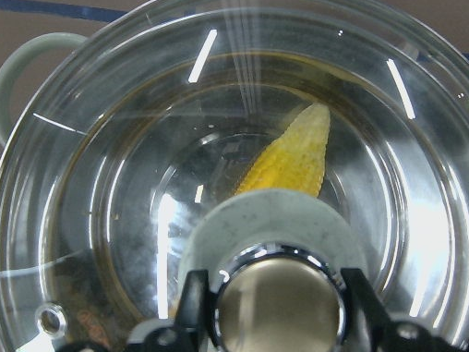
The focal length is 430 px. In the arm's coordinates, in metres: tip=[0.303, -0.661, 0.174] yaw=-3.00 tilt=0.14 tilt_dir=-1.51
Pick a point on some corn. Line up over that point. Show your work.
Corn: at (292, 161)
Where the gripper would land: (274, 295)
Error right in the image ≈ 0.017 m
Error up in the image ≈ 0.048 m
Image right, in the arm's axes = (cos(yaw), sin(yaw)) = (cos(-3.00), sin(-3.00)) = (-0.990, -0.141)
Image up, in the arm's axes = (-sin(yaw), cos(yaw)) = (0.141, -0.990)
Move = error right × image right + error up × image up = 0.017 × (-0.990, -0.141) + 0.048 × (0.141, -0.990) = (-0.010, -0.050) m
Goal = tip + move = (0.303, -0.661) + (-0.010, -0.050) = (0.293, -0.711) m
Length of the move = √((-0.010)² + (-0.050)²) = 0.051 m
Lined up before the move (within 0.02 m)? 0.051 ≥ 0.02, so no
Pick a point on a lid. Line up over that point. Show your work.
Lid: at (144, 132)
Where the gripper would land: (274, 295)
Error right in the image ≈ -0.065 m
Error up in the image ≈ 0.066 m
Image right, in the arm's axes = (cos(yaw), sin(yaw)) = (cos(-3.00), sin(-3.00)) = (-0.990, -0.141)
Image up, in the arm's axes = (-sin(yaw), cos(yaw)) = (0.141, -0.990)
Move = error right × image right + error up × image up = -0.065 × (-0.990, -0.141) + 0.066 × (0.141, -0.990) = (0.074, -0.056) m
Goal = tip + move = (0.303, -0.661) + (0.074, -0.056) = (0.377, -0.717) m
Length of the move = √(0.074² + (-0.056)²) = 0.093 m
Lined up before the move (within 0.02 m)? 0.093 ≥ 0.02, so no
